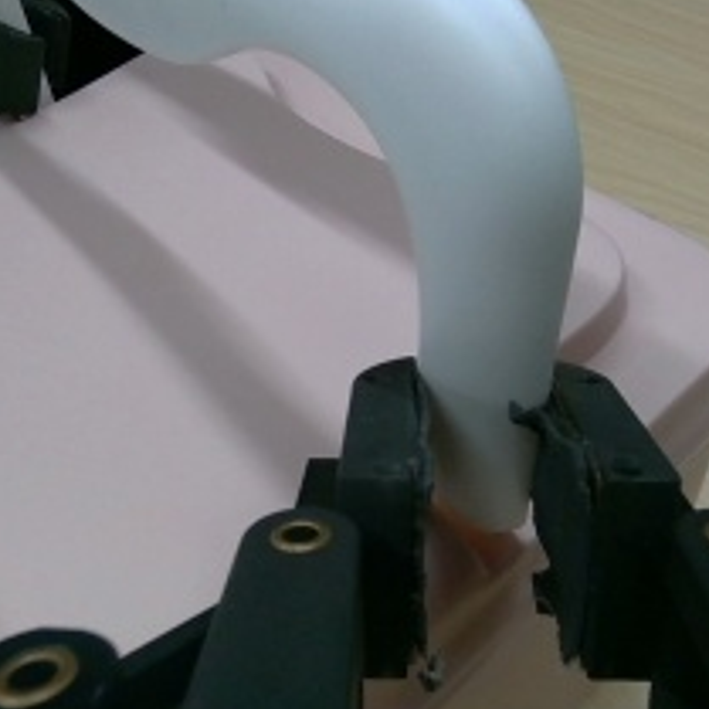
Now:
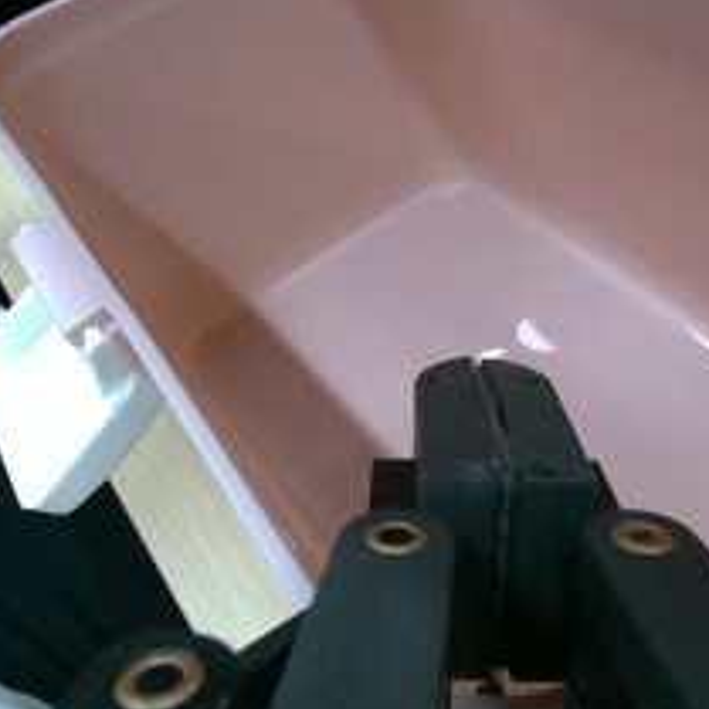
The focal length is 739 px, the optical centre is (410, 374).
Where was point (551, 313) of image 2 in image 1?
hidden
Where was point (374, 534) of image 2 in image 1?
on the gripper
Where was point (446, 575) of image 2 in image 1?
on the gripper
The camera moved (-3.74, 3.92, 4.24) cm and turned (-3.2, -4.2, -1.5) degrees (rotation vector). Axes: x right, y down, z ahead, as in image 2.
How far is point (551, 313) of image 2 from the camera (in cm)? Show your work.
Match in image 1: hidden, so can't triangulate
Depth ≈ 26.1 cm
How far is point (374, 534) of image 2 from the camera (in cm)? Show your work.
Match in image 1: it moves with the camera, so can't triangulate
Depth ≈ 7.0 cm
